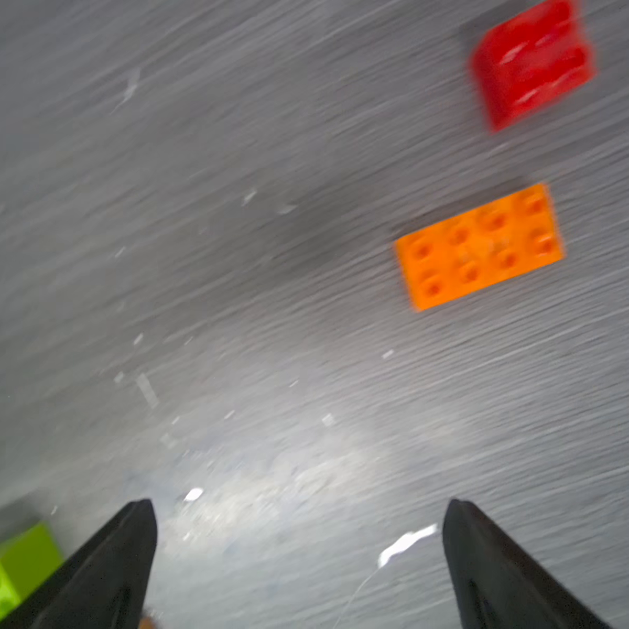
[request] Does a band rising from the image's bottom edge touch the red brick located at (533, 63) before it touches the orange brick located at (481, 248)? Answer in JSON.
[reply] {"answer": "no"}
[request] If you pan a magnifier upward starting at the photo's bottom edge, which of the red brick located at (533, 63) or the orange brick located at (481, 248) does it pass over first? Answer in JSON.
[reply] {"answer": "the orange brick"}
[request] Say the orange brick located at (481, 248) is blown leftward. Does it drift toward the middle or the edge of the image? Answer in JSON.
[reply] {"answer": "the middle"}
